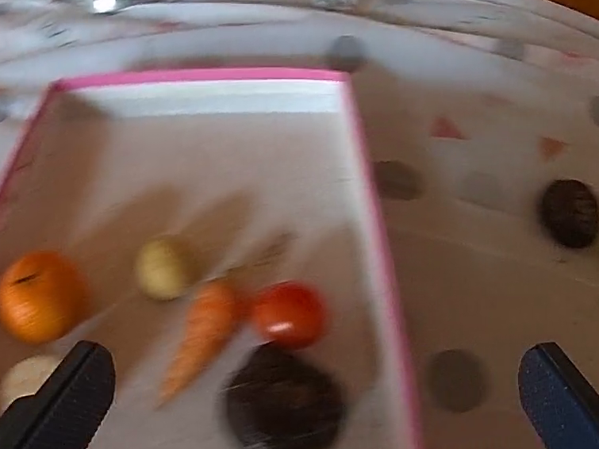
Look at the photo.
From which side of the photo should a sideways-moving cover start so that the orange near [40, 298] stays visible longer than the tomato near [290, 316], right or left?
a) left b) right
b) right
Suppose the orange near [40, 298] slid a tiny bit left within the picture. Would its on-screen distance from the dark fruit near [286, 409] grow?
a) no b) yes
b) yes
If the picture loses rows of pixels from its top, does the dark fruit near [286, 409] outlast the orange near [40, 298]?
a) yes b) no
a) yes
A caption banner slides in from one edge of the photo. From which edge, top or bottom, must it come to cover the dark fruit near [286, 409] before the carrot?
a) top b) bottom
b) bottom
